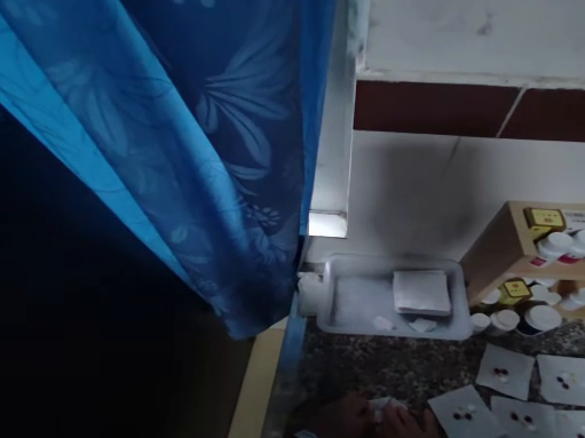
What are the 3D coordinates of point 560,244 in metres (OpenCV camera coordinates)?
(0.351, 0.044, 0.429)

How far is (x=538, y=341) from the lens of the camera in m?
0.593

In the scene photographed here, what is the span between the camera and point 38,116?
0.386m

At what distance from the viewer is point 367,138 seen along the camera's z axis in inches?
17.17

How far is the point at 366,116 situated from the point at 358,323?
485mm

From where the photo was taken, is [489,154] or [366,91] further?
[489,154]

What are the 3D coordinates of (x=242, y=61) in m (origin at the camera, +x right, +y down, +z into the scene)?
(-0.028, -0.126, 0.234)

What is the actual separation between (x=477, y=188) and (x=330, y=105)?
248 millimetres

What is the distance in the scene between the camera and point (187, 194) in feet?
1.482

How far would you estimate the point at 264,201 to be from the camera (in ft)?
1.332

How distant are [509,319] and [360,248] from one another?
306mm

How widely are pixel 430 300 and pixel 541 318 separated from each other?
0.616 ft

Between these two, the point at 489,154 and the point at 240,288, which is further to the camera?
the point at 240,288

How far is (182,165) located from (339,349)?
0.490m

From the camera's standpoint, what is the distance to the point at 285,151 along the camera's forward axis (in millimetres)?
342

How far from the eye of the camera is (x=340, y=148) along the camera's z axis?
534 millimetres

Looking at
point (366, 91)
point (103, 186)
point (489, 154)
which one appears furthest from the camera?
point (103, 186)

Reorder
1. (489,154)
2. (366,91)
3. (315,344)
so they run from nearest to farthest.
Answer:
1. (366,91)
2. (489,154)
3. (315,344)

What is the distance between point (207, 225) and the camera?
20.38 inches

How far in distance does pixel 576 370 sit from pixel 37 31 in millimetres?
880

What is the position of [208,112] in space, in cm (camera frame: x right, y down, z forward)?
(-5.8, -10.0, 27.8)

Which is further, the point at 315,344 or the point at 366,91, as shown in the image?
the point at 315,344

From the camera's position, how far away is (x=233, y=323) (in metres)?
0.798
